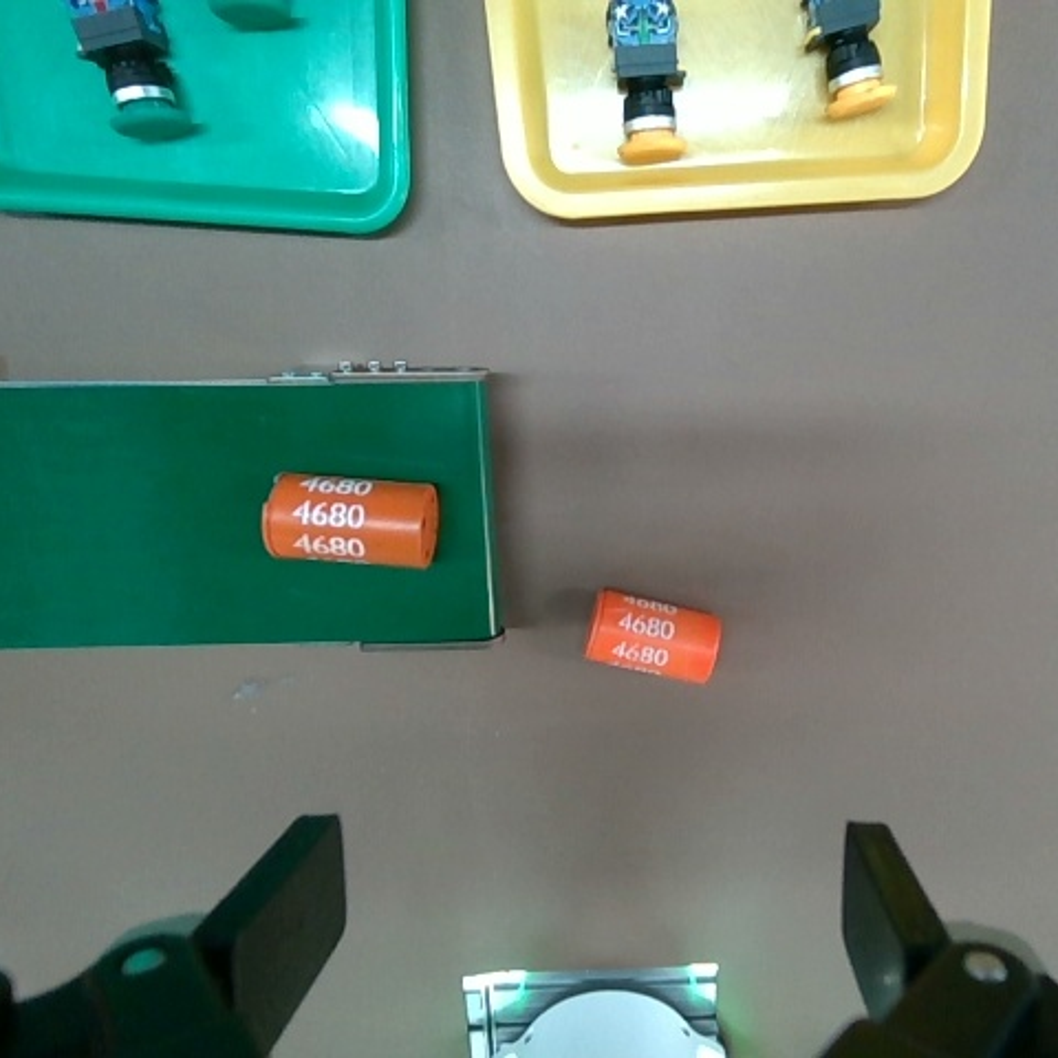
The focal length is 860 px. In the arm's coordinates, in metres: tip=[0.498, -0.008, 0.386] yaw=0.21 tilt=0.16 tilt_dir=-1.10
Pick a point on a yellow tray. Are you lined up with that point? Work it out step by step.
Yellow tray: at (768, 148)
Where the gripper would land: (608, 459)
Offset right in the picture ≈ 0.095 m
Offset up in the picture ≈ 0.182 m
Picture right, in the arm's axes = (cos(yaw), sin(yaw)) = (cos(0.21), sin(0.21)) = (0.978, 0.208)
Picture up, in the arm's axes = (-sin(yaw), cos(yaw)) = (-0.208, 0.978)
Move = offset right * picture right + offset up * picture up = 0.095 * (0.978, 0.208) + 0.182 * (-0.208, 0.978) = (0.055, 0.198) m
Goal = tip + move = (0.498, -0.008) + (0.055, 0.198) = (0.553, 0.190) m
Distance to move = sqrt(0.055^2 + 0.198^2) = 0.205 m
Lined up (within 0.02 m)? 0.205 >= 0.02, so no
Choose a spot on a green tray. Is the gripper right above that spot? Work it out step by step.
Green tray: at (106, 501)
Where the gripper would land: (608, 459)
Offset right in the picture ≈ -0.273 m
Offset up in the picture ≈ -0.004 m
Picture right, in the arm's axes = (cos(yaw), sin(yaw)) = (cos(0.21), sin(0.21)) = (0.978, 0.208)
Picture up, in the arm's axes = (-sin(yaw), cos(yaw)) = (-0.208, 0.978)
Move = offset right * picture right + offset up * picture up = -0.273 * (0.978, 0.208) + (-0.004) * (-0.208, 0.978) = (-0.266, -0.061) m
Goal = tip + move = (0.498, -0.008) + (-0.266, -0.061) = (0.232, -0.069) m
Distance to move = sqrt((-0.266)^2 + (-0.061)^2) = 0.273 m
Lined up (within 0.02 m)? 0.273 >= 0.02, so no
